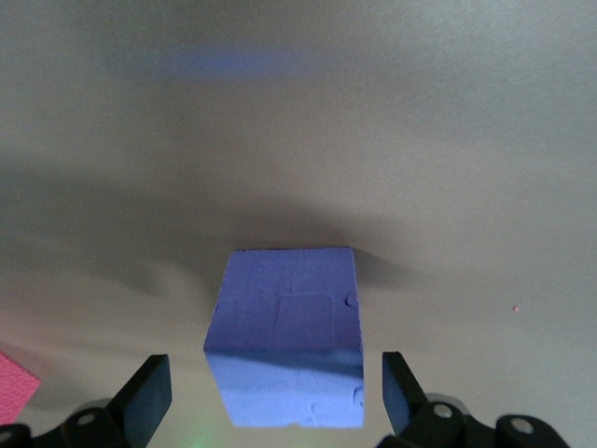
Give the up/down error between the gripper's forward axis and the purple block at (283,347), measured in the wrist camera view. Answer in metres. Up by 0.020 m
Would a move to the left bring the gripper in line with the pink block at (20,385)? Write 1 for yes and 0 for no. 1
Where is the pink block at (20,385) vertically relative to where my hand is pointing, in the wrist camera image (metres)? Down by 0.060 m
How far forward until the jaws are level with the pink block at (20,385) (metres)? 0.080 m
